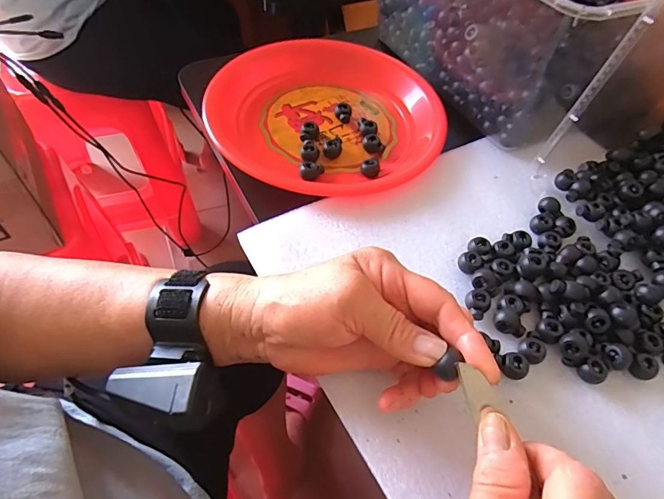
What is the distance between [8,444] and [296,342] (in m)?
0.15

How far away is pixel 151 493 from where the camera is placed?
11.22 inches

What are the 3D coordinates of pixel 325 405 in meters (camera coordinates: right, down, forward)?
(-0.015, 0.347, 0.962)

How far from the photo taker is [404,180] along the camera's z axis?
37.8 centimetres

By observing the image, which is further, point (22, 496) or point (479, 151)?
point (479, 151)

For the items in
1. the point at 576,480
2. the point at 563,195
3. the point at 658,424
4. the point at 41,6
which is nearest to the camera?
the point at 576,480

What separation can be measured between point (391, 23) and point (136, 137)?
69.7cm

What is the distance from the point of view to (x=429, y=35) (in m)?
0.46

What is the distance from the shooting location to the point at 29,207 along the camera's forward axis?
566mm

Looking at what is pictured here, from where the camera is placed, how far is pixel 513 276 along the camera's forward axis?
32.7 cm

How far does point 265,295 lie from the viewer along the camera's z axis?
10.01 inches

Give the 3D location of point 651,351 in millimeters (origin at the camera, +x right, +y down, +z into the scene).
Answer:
(223, 71, 301)

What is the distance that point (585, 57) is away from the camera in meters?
0.41

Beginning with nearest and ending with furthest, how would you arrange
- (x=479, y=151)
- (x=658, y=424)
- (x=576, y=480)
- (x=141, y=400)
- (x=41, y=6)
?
(x=576, y=480)
(x=141, y=400)
(x=658, y=424)
(x=479, y=151)
(x=41, y=6)

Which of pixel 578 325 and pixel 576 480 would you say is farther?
pixel 578 325

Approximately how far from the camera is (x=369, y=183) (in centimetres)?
37.2

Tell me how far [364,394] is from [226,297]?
0.352 ft

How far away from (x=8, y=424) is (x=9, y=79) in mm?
800

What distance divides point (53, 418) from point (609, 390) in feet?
1.15

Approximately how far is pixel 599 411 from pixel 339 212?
0.756 feet

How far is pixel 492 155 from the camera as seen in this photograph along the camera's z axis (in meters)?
0.42

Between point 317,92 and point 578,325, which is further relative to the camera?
point 317,92

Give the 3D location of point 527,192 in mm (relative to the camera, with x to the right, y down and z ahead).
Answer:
(178, -52, 391)
